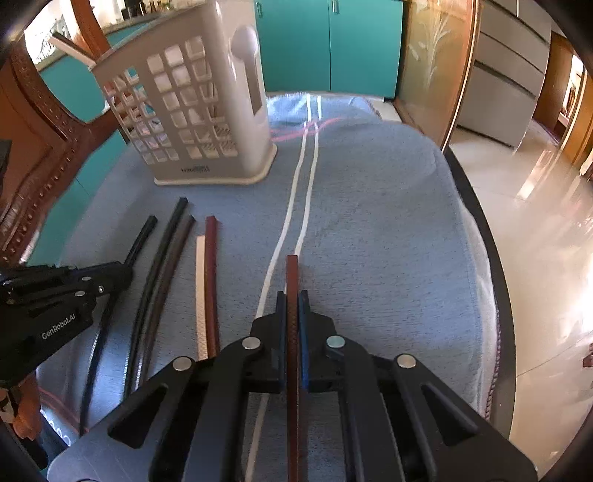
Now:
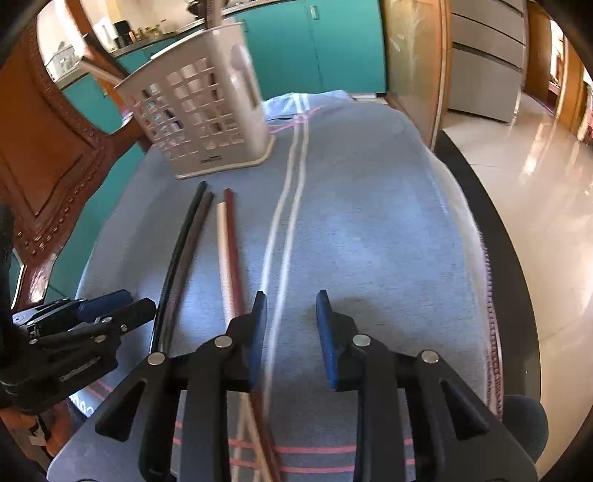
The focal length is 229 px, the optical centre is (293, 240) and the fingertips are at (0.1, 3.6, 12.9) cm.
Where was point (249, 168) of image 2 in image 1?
[242, 188]
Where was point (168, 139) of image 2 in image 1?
[147, 139]
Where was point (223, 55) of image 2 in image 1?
[223, 37]
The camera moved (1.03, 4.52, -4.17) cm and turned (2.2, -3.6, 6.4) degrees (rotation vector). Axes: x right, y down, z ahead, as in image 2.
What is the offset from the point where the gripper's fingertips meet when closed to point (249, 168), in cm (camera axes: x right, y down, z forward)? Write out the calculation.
Match in image 1: (242, 188)
Lens distortion: too large to triangulate
Depth by eye ~ 24.2 cm
Right of the camera ~ -4.9 cm
Down from the camera ~ -8.1 cm
From the fingertips = (right, down, depth) - fingertips = (-4.9, -8.1, 24.2) - (0.1, 3.6, 12.9) = (-5.0, -11.7, 11.3) cm
Would the fingertips close on that exact spot? no
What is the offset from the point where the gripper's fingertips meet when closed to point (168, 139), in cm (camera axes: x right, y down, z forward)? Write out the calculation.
Match in image 1: (147, 139)
Lens distortion: too large to triangulate
Depth by eye ~ 21.9 cm
Right of the camera ~ -14.6 cm
Down from the camera ~ -11.8 cm
From the fingertips = (right, down, depth) - fingertips = (-14.6, -11.8, 21.9) - (0.1, 3.6, 12.9) = (-14.7, -15.4, 9.0) cm
Would the fingertips close on that exact spot? no
